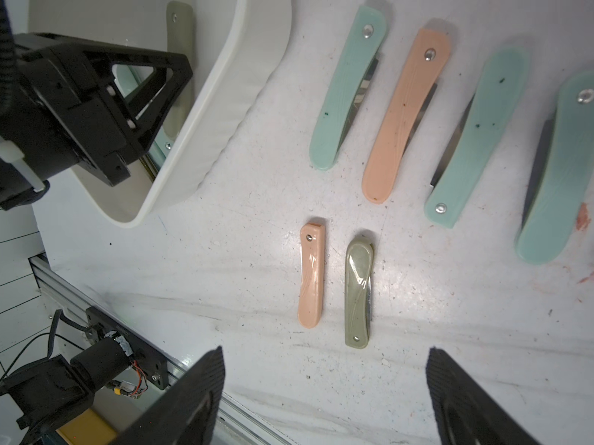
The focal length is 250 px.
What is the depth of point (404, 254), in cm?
19.0
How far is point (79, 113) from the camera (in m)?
0.142
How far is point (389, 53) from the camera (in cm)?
15.7
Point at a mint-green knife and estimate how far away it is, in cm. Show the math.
Location: (357, 62)
Endpoints: (330, 83), (364, 95)
Size in pixels = sqrt((364 - 330)^2 + (95 - 83)^2) = 36 px
True size ≈ 2.4 cm
Distance = focal length * true size / size in pixels = 250 * 2.4 / 36 = 16.7 cm
